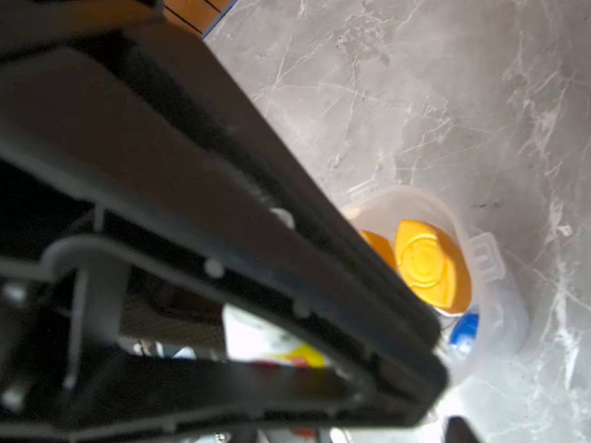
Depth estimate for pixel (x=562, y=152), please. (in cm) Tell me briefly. The depth of pixel (x=562, y=152) is 25.0 centimetres.
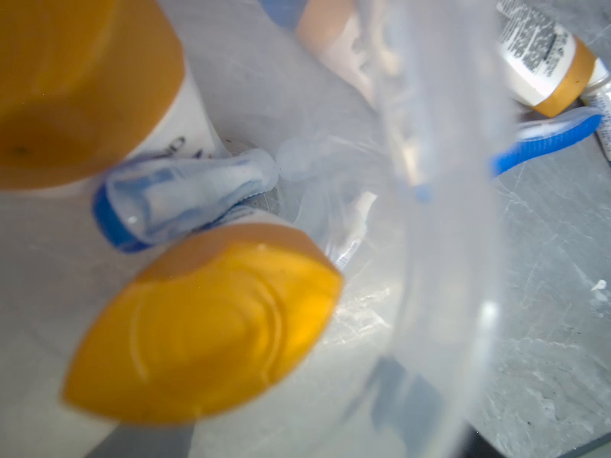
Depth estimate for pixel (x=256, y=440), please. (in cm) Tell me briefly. The depth of pixel (x=256, y=440) is 16.8 centimetres.
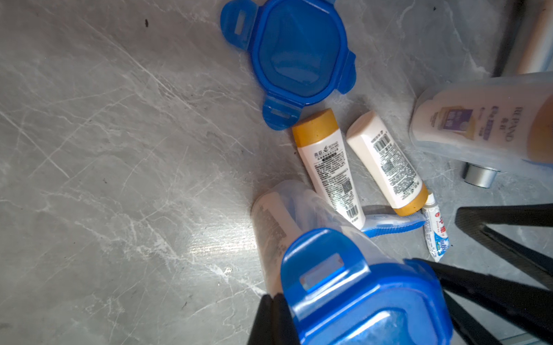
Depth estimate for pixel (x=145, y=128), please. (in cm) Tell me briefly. The depth of pixel (x=145, y=128) is 18.8 centimetres.
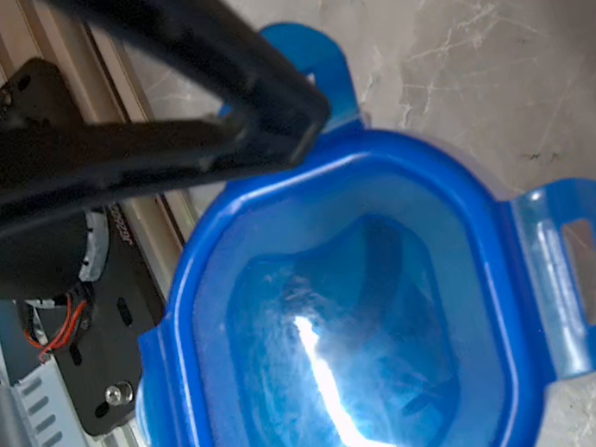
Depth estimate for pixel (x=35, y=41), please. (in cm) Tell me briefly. The depth of pixel (x=35, y=41) is 41.9 centimetres.
